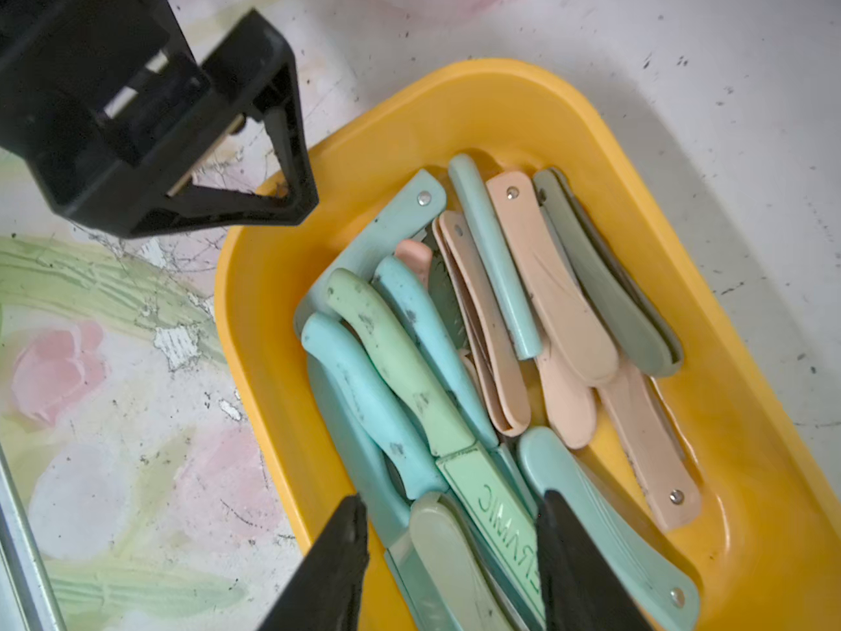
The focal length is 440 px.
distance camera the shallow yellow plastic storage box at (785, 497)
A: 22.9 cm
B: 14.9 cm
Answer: B
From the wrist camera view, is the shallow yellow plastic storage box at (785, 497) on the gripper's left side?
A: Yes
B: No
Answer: B
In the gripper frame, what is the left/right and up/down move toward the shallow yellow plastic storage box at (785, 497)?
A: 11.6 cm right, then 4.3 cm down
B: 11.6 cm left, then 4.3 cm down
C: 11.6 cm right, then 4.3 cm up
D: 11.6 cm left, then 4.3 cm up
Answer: A
